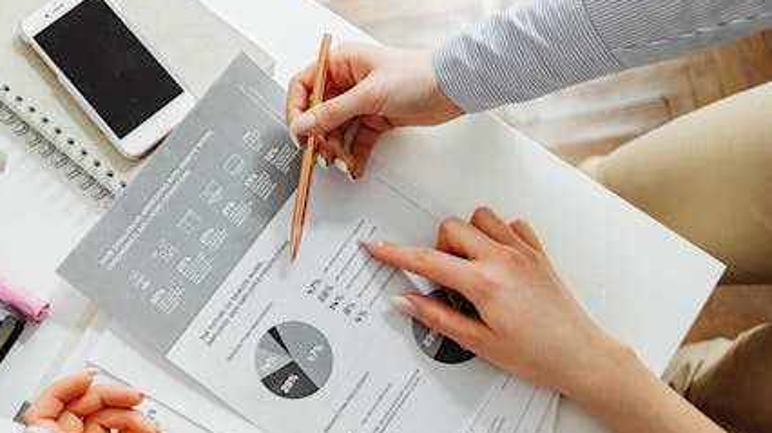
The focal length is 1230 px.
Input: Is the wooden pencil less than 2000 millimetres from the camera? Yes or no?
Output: yes
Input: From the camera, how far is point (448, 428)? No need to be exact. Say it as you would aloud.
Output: eight hundred sixty millimetres
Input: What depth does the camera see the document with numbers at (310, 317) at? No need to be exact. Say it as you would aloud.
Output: eight hundred sixty-two millimetres
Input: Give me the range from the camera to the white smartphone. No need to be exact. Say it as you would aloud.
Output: eight hundred eighty-seven millimetres
